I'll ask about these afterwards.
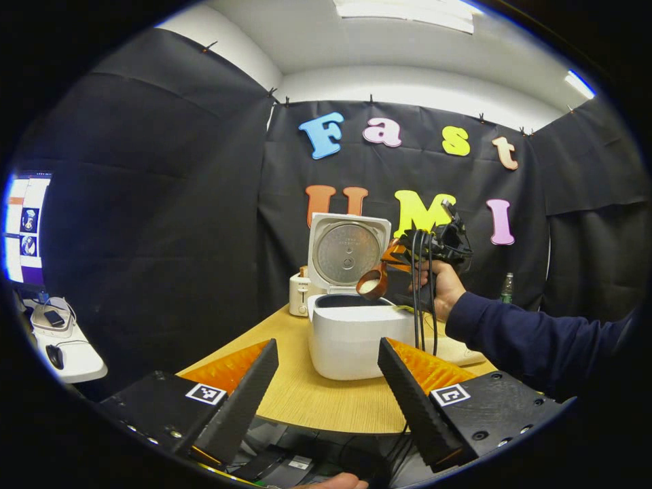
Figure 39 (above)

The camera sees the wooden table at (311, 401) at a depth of 0.28 metres.
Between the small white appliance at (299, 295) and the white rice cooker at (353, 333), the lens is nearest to the white rice cooker.
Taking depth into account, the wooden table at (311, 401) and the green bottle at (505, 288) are 0.89 metres apart.
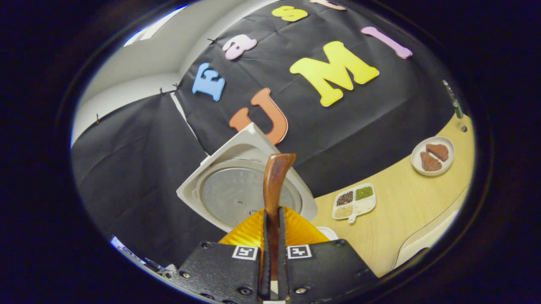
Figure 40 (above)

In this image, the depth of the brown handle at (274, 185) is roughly 0.12 metres.
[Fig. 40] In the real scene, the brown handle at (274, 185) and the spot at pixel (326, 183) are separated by 0.56 metres, point to point.
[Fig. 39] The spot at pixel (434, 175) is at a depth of 1.00 metres.
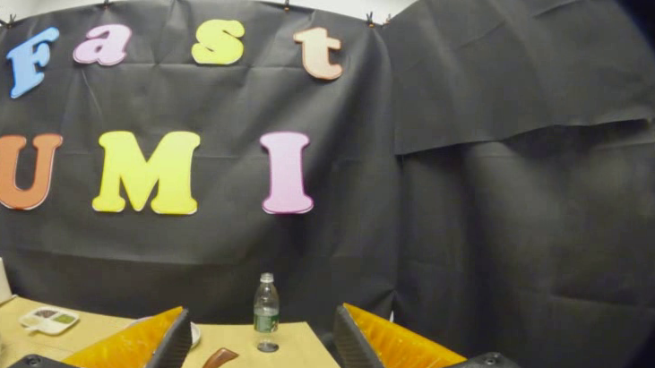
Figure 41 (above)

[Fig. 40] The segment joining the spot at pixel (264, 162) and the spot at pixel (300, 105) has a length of 0.47 metres.
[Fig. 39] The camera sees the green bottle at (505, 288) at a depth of 0.67 metres.
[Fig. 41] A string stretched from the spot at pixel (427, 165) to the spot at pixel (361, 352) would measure 0.92 metres.
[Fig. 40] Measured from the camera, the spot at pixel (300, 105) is 0.55 metres away.
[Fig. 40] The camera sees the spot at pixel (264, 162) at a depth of 0.17 metres.
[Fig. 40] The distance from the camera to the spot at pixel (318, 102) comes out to 0.51 metres.
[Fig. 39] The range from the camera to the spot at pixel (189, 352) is 0.68 metres.
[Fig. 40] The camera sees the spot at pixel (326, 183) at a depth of 0.61 metres.
